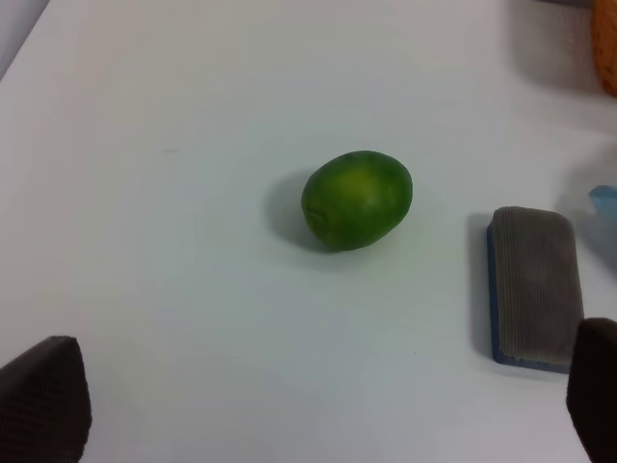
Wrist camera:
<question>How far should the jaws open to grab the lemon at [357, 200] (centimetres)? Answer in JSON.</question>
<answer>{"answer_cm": 5.6}</answer>
